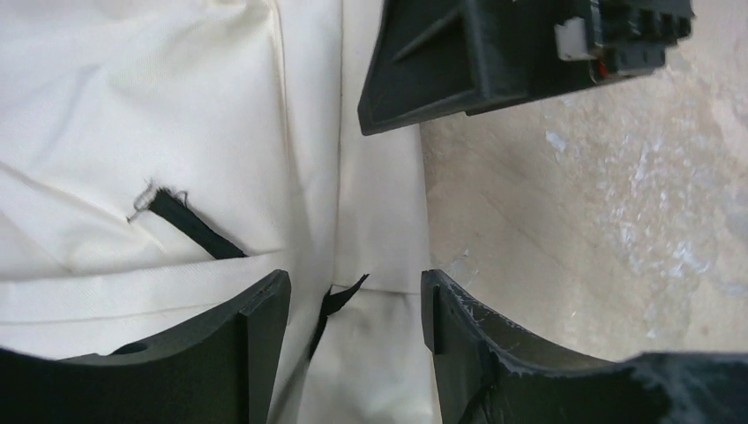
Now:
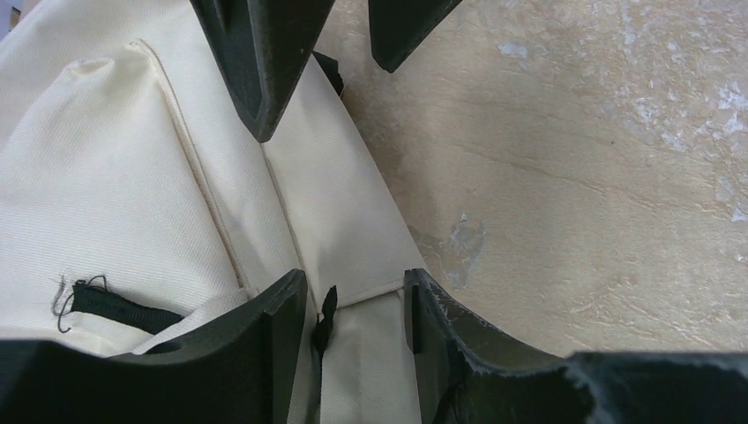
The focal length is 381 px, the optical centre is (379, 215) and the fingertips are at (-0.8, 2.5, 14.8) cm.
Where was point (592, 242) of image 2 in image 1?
[550, 312]
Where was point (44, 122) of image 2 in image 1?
[170, 35]
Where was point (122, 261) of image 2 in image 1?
[206, 187]
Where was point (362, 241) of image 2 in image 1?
[391, 243]
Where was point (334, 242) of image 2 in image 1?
[368, 236]
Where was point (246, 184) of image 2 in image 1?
[320, 160]
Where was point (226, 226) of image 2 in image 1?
[293, 190]
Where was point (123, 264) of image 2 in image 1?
[206, 190]
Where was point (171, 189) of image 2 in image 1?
[264, 143]
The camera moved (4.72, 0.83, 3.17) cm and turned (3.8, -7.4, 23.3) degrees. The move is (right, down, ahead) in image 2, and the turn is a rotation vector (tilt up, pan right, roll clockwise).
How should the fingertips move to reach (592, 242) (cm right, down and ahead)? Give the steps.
Same point in image 1: (550, 312)
Lens distortion: small
Without the rotation = (550, 312) rotated by (-3.8, 7.4, -23.3) degrees = (648, 254)
Shift in x = 648 - 592 = 56 px
Pixels from centre = 648 - 379 = 269 px
Depth = (focal length · move right - pixels from centre · move ahead) / shift = (381 · 4.72 - 269 · 3.17) / 56 = (1798.32 - 852.73) / 56 = 945.59 / 56 = 16.9 cm
Right of the camera = (x - centre x) · depth / focal length = (592 - 379) · 16.9 / 381 = 9.4 cm
Down from the camera = (y - centre y) · depth / focal length = (242 - 215) · 16.9 / 381 = 1.2 cm
From the fingertips = (right, down, depth) - fingertips = (9.4, 1.2, 16.9) - (-0.8, 2.5, 14.8) = (10.2, -1.3, 2.1) cm
Between the fingers? no
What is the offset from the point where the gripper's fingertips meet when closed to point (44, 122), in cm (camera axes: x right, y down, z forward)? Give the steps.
Same point in image 1: (170, 35)
Lens distortion: small
Without the rotation = (170, 35) rotated by (-3.8, 7.4, -23.3) degrees = (189, 154)
Shift in x = 189 - 44 = 145 px
Pixels from centre = 189 - 379 = -190 px
Depth = (focal length · move right - pixels from centre · move ahead) / shift = (381 · 4.72 - (-190) · 3.17) / 145 = (1798.32 - (-602.3)) / 145 = 2400.62 / 145 = 16.6 cm
Right of the camera ≈ -14.8 cm
Down from the camera ≈ -4.1 cm
From the fingertips = (right, down, depth) - fingertips = (-14.8, -4.1, 16.6) - (-0.8, 2.5, 14.8) = (-14.0, -6.6, 1.8) cm
Between the fingers? no
